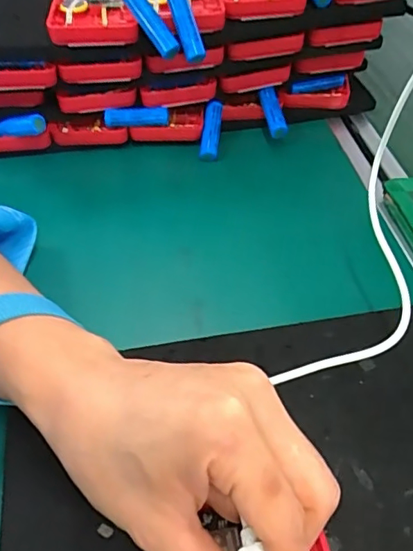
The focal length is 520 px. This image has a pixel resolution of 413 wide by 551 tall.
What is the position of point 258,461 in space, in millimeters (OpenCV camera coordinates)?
(17, 59, 165)

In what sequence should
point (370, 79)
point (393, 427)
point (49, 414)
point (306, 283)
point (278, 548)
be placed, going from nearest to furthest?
point (278, 548), point (49, 414), point (393, 427), point (306, 283), point (370, 79)

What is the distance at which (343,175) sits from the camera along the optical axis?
41.1 cm

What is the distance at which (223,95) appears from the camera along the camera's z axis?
17.22 inches

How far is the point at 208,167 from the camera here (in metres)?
0.431

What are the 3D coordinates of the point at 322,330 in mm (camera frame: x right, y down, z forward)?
(68, 32, 302)

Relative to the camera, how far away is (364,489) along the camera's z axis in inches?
9.37

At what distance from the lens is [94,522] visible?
0.229m

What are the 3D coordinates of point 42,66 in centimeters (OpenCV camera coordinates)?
(-11.8, -15.0, 37.3)

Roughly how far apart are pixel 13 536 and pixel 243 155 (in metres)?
0.332

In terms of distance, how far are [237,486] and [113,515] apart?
5.1cm

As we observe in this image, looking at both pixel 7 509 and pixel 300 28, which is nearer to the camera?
pixel 7 509

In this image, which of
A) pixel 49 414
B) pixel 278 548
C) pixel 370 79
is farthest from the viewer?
pixel 370 79

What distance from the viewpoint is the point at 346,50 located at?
42.4 cm

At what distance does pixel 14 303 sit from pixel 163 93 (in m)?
0.239

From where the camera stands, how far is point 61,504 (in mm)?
235

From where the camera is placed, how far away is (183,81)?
415 mm

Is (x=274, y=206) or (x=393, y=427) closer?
(x=393, y=427)

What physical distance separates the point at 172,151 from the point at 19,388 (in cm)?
27.8

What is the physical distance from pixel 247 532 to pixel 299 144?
350mm

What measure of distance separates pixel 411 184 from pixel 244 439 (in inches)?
11.02

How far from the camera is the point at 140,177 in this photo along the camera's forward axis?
16.87 inches

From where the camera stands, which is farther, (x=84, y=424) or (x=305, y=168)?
(x=305, y=168)
